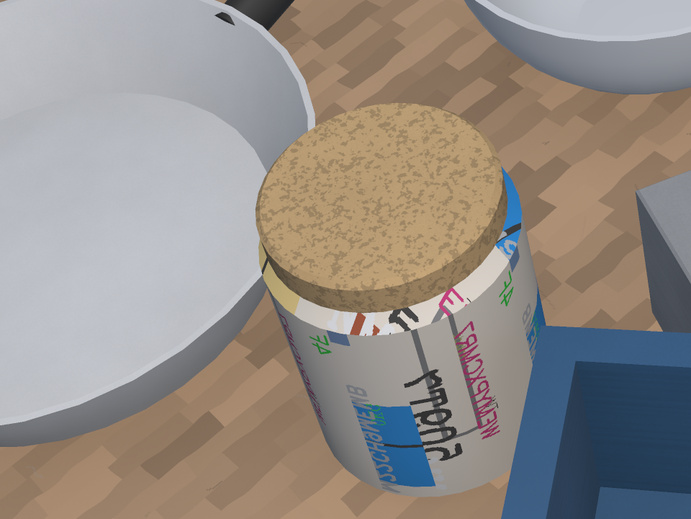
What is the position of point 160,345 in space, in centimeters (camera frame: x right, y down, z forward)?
(-7.2, 3.4, 71.0)

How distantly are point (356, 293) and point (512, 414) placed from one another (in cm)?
9.0

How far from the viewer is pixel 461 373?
1.929 feet

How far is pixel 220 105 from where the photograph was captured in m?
0.79

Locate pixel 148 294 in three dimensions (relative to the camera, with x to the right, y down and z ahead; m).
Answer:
(-0.079, 0.014, 0.729)

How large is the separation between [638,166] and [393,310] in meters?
0.20

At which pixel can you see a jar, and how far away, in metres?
(404, 294), 0.559 metres

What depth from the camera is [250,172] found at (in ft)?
2.50

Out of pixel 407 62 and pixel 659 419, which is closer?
pixel 659 419

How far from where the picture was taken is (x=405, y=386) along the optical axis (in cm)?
58.7

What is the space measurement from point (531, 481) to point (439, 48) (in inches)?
11.54

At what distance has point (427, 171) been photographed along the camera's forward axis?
22.87 inches

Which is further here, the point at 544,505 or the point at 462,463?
the point at 462,463

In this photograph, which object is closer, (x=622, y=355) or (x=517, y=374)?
(x=622, y=355)

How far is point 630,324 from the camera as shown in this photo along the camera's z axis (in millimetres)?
673

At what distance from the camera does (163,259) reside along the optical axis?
0.74 metres

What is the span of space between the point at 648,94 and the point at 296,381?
183 mm

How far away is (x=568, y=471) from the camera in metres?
0.57
